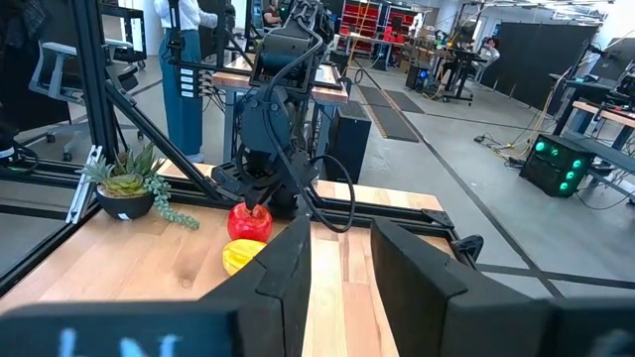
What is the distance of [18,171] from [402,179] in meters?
2.608

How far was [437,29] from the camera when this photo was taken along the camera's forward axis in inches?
210.13

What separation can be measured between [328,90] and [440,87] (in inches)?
176.88

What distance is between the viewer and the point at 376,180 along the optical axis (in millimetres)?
2761

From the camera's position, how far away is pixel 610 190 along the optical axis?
344.6cm

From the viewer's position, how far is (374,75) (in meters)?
6.031

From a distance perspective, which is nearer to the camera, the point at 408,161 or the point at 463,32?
the point at 408,161

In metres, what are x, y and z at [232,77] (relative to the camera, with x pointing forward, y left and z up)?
(1.771, 0.454, 0.551)

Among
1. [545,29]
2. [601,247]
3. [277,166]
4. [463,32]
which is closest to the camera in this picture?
[277,166]

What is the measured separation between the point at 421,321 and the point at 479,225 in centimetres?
262.0

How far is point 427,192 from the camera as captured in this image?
8.971 ft

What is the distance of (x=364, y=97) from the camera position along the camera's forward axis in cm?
521.3

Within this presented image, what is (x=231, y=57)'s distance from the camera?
6.876 ft

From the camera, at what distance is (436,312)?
0.068 meters

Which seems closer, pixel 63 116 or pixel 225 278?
pixel 225 278

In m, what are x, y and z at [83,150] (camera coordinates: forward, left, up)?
(2.381, 1.721, 0.209)

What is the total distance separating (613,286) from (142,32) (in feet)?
15.124

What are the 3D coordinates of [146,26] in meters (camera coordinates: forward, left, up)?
(3.548, 1.872, 1.684)

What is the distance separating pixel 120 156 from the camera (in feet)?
1.978

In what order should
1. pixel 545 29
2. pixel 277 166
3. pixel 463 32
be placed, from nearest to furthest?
pixel 277 166 < pixel 545 29 < pixel 463 32

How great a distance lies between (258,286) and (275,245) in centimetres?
1.8

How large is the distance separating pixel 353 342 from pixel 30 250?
1.675 ft

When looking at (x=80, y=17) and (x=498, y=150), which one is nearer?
(x=80, y=17)
